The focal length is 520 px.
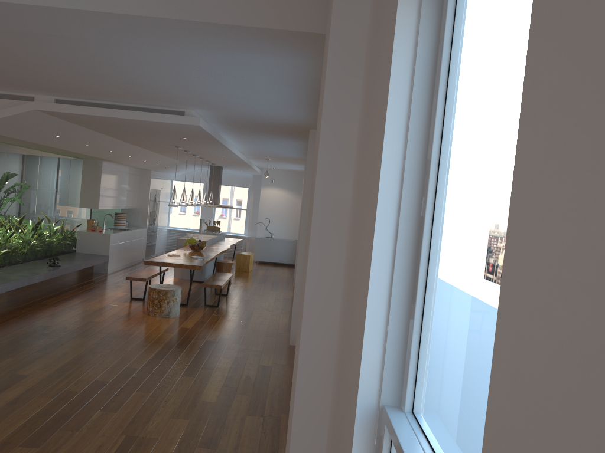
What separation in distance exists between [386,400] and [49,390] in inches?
162

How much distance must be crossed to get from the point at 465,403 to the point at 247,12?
227 centimetres

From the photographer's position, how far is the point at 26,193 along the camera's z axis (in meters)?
8.49

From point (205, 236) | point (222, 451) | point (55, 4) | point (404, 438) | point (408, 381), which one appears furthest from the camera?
point (205, 236)

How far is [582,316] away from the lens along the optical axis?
31cm

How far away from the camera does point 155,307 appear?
7.37 meters

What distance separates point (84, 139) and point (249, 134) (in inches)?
97.5

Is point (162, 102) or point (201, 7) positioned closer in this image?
point (201, 7)

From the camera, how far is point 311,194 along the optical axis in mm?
2208

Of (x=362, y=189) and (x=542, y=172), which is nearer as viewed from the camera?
(x=542, y=172)

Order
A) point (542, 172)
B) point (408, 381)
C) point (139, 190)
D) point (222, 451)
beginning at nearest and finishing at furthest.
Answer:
point (542, 172) < point (408, 381) < point (222, 451) < point (139, 190)

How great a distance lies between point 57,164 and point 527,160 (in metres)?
10.2

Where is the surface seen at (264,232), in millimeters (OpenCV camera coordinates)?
(-1086, 180, 15163)

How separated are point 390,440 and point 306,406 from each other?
0.70 metres

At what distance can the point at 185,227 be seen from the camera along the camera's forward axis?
15.8 m

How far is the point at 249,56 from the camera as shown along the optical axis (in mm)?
3433

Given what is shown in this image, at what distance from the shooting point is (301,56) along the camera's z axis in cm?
302

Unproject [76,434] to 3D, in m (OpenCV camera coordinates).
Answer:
(-1.60, 1.48, 3.71)

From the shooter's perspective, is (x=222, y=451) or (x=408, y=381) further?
(x=222, y=451)

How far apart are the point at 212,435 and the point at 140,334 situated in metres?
2.83

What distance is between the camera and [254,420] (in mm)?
4237

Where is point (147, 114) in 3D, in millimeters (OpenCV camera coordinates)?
(-1689, -1219, 5706)

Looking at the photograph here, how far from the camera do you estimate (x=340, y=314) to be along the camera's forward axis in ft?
5.78
